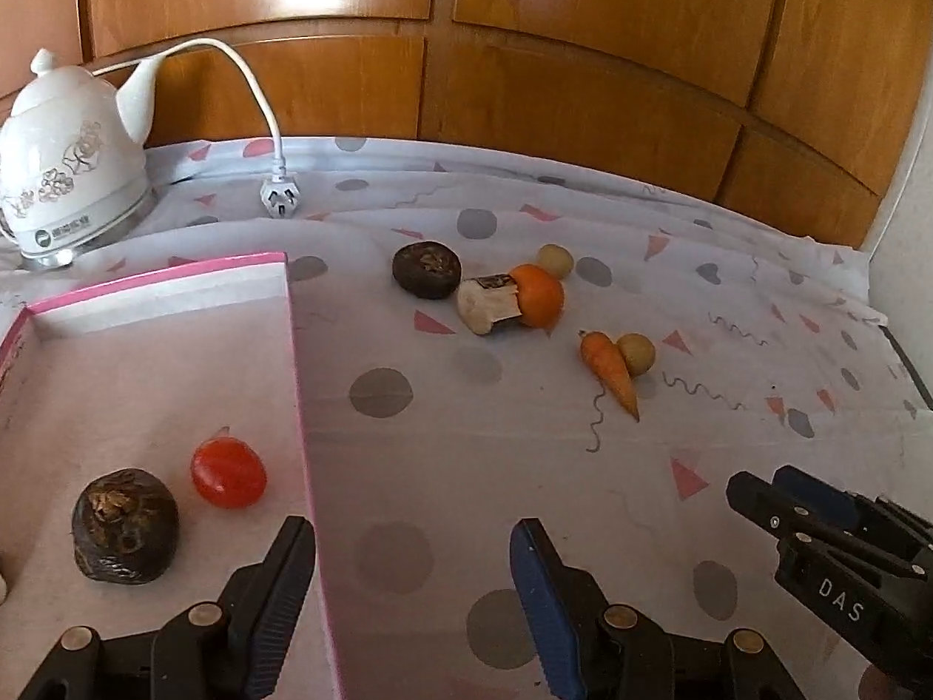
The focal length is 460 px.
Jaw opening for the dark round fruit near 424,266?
Something like 0.042 m.
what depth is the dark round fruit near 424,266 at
Looks like 0.263 m.
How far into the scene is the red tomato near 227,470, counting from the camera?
Roughly 0.157 m from the viewpoint.
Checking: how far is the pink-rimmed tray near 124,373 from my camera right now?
Close to 0.214 m.
